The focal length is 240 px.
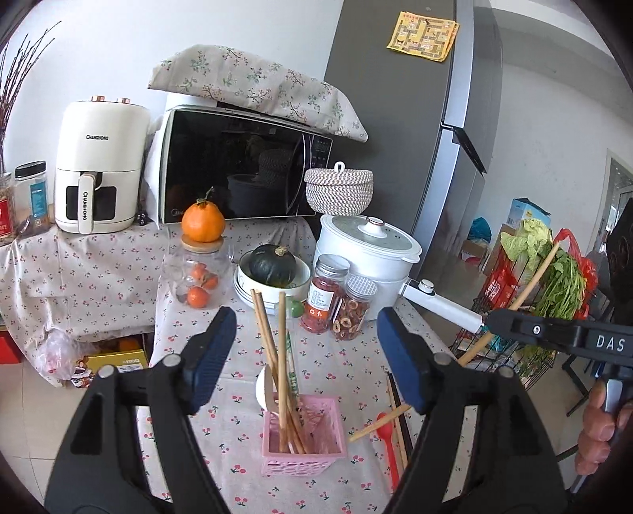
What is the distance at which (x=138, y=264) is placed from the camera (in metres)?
0.477

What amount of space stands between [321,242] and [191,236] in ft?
0.854

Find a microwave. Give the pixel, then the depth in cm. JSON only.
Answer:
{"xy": [246, 166], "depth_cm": 52.9}

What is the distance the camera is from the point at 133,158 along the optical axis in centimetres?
41.0

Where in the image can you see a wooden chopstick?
(374,426)

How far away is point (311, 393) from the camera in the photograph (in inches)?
12.63

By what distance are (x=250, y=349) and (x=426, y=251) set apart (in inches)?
22.08

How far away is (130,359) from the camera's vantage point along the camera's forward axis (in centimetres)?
44.6

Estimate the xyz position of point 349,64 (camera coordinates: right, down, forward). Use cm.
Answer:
(17.0, -72.2, 74.3)

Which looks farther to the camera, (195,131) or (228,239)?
(228,239)

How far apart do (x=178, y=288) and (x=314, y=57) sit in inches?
38.87

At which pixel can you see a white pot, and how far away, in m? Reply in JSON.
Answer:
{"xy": [368, 253], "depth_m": 0.428}

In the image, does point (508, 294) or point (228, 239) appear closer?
point (508, 294)

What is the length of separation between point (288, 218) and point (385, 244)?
358 mm

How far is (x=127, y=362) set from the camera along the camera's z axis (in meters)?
0.442

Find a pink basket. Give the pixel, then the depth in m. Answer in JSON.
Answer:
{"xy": [303, 447], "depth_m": 0.197}

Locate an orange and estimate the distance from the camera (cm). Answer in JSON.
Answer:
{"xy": [197, 297], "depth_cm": 41.9}

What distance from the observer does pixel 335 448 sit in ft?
0.572

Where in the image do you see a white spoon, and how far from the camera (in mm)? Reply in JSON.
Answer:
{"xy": [264, 388], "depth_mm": 178}

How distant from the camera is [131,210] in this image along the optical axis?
455 mm

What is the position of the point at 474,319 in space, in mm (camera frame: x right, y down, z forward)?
(353, 148, 404)

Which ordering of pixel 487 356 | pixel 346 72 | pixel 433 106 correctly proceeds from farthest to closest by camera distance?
pixel 346 72
pixel 433 106
pixel 487 356

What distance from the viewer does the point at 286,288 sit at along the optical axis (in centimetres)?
47.6
